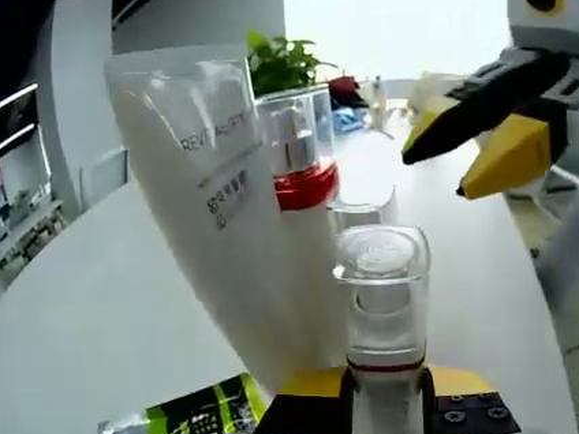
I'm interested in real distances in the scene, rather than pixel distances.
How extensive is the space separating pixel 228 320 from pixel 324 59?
222.9cm

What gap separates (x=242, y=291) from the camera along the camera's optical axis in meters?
0.09

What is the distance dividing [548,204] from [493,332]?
4.115 feet

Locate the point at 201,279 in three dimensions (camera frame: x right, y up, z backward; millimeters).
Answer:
(-26, -17, -81)

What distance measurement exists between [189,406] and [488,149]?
0.786 ft

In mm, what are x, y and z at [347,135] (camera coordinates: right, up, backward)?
(152, 227, -774)

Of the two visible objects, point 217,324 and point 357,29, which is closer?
point 217,324

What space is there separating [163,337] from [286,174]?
0.21 m

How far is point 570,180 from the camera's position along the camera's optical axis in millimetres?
668

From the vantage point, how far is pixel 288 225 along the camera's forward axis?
113 millimetres

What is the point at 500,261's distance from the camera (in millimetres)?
213

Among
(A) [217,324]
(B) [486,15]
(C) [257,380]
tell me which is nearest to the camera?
(A) [217,324]

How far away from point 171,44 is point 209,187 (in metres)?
3.00

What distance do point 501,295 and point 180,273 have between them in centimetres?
33.7

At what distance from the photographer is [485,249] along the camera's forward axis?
0.768ft

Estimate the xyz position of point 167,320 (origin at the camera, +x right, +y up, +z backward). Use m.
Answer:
(-0.129, -0.096, -0.261)

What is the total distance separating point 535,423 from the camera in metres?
0.09

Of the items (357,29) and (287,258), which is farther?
(357,29)

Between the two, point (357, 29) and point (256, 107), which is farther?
point (357, 29)

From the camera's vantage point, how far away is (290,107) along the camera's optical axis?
11.7 centimetres

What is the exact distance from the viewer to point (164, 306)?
11.11 inches

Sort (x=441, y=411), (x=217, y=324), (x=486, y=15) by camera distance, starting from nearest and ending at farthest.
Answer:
(x=441, y=411) < (x=217, y=324) < (x=486, y=15)

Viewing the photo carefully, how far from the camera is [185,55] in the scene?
0.227 feet
